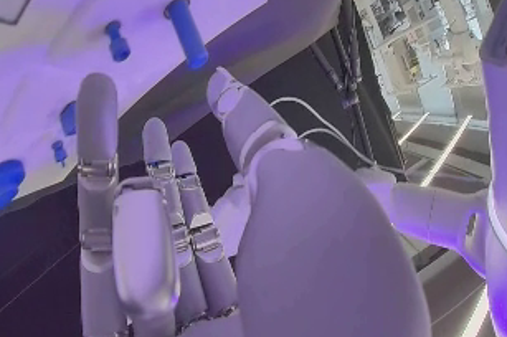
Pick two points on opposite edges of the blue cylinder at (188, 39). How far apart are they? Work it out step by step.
Physical size ≈ 4.5 cm
Edge pixels: (175, 1), (198, 66)
Apparent size = √((198 - 175)² + (66 - 1)²) = 69 px
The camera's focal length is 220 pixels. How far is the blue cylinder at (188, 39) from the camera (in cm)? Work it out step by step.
Distance from the camera = focal length × physical size / apparent size = 220 × 4.5 / 69 = 14.3 cm
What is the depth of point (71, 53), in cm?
11.1
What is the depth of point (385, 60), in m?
3.04
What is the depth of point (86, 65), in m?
0.13
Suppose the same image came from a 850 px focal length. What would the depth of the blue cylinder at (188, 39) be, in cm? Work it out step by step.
Distance from the camera = focal length × physical size / apparent size = 850 × 4.5 / 69 = 55.4 cm
